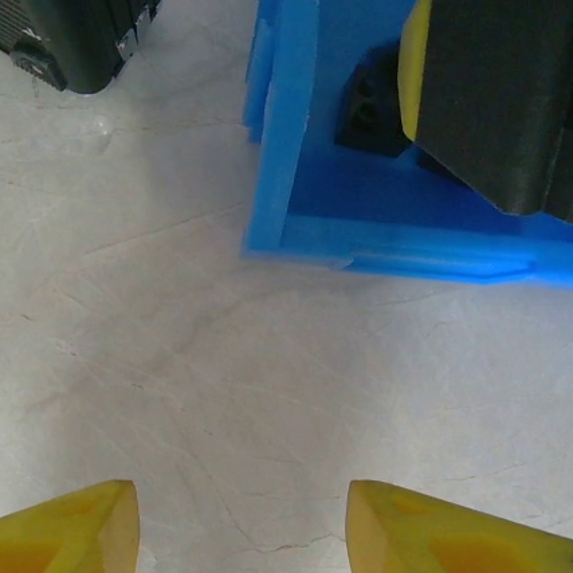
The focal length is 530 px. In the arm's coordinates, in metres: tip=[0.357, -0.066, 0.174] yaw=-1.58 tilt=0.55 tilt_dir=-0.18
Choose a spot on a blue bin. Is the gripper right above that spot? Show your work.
Blue bin: pixel (336, 207)
Spot straight below the gripper: (207, 415)
Error right in the picture ≈ 0.061 m
Error up in the picture ≈ 0.098 m
Picture right, in the arm's axes = (cos(yaw), sin(yaw)) = (cos(-1.58), sin(-1.58)) = (-0.009, -1.000)
Picture up, in the arm's axes = (-sin(yaw), cos(yaw)) = (1.000, -0.009)
Move = error right * picture right + error up * picture up = 0.061 * (-0.009, -1.000) + 0.098 * (1.000, -0.009) = (0.097, -0.062) m
Goal = tip + move = (0.357, -0.066) + (0.097, -0.062) = (0.454, -0.128) m
Length of the move = sqrt(0.097^2 + (-0.062)^2) = 0.115 m
Lined up (within 0.02 m)? 0.115 >= 0.02, so no
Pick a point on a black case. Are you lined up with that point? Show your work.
Black case: pixel (71, 36)
Spot straight below the gripper: (207, 415)
Error right in the picture ≈ -0.050 m
Error up in the picture ≈ 0.140 m
Picture right, in the arm's axes = (cos(yaw), sin(yaw)) = (cos(-1.58), sin(-1.58)) = (-0.009, -1.000)
Picture up, in the arm's axes = (-sin(yaw), cos(yaw)) = (1.000, -0.009)
Move = error right * picture right + error up * picture up = -0.050 * (-0.009, -1.000) + 0.140 * (1.000, -0.009) = (0.140, 0.049) m
Goal = tip + move = (0.357, -0.066) + (0.140, 0.049) = (0.497, -0.017) m
Length of the move = sqrt(0.140^2 + 0.049^2) = 0.148 m
Lined up (within 0.02 m)? 0.148 >= 0.02, so no
